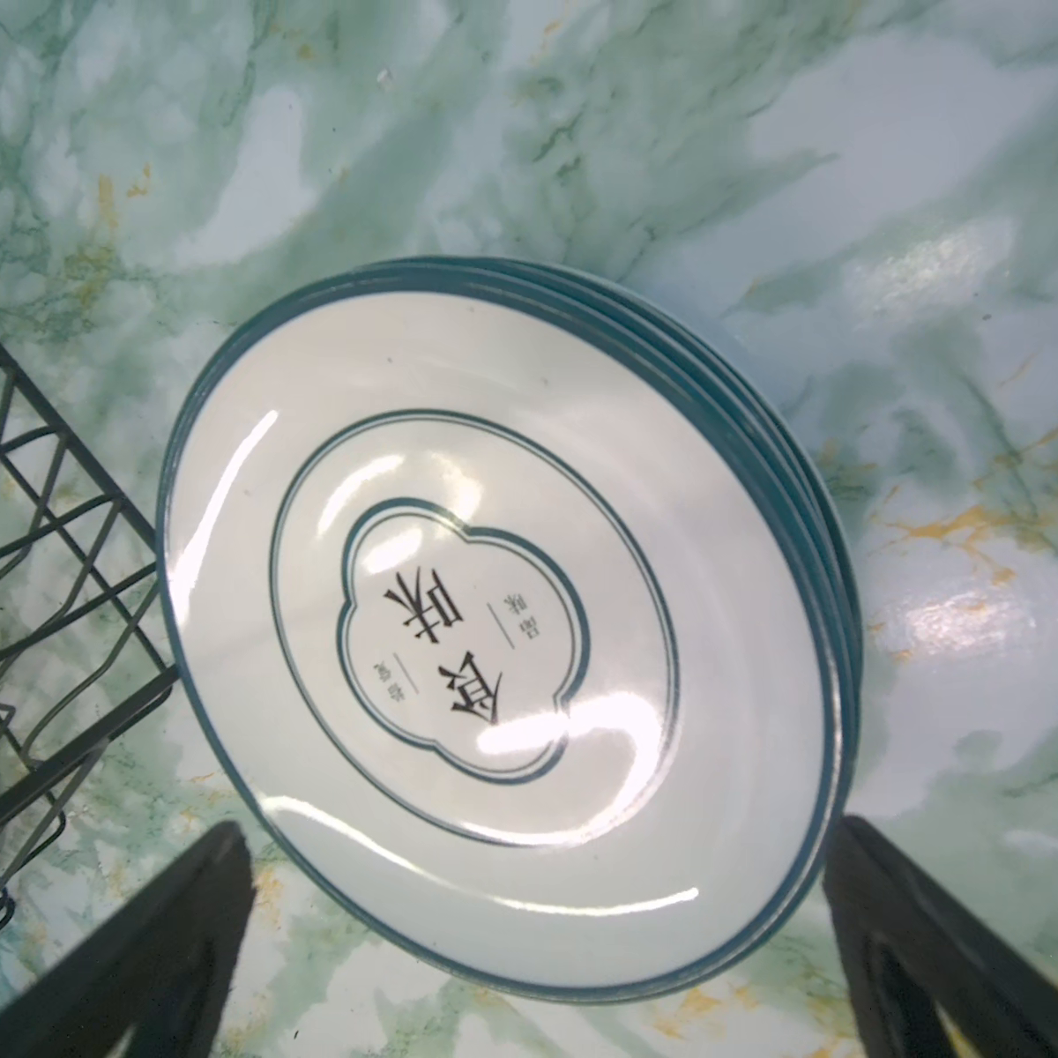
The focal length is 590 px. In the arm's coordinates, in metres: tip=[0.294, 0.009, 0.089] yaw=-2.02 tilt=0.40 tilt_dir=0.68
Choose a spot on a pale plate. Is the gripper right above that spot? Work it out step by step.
Pale plate: pixel (514, 644)
Where the gripper would land: (605, 679)
Offset right in the image: about -0.023 m
Offset up in the image: about 0.004 m
Image right, in the arm's axes = (cos(yaw), sin(yaw)) = (cos(-2.02), sin(-2.02)) = (-0.434, -0.901)
Image up, in the arm's axes = (-sin(yaw), cos(yaw)) = (0.901, -0.434)
Move = offset right * image right + offset up * image up = -0.023 * (-0.434, -0.901) + 0.004 * (0.901, -0.434) = (0.014, 0.019) m
New position = tip + move = (0.294, 0.009) + (0.014, 0.019) = (0.308, 0.028) m
Length of the move = sqrt(0.014^2 + 0.019^2) = 0.024 m
Lined up (within 0.02 m)? 0.024 >= 0.02, so no
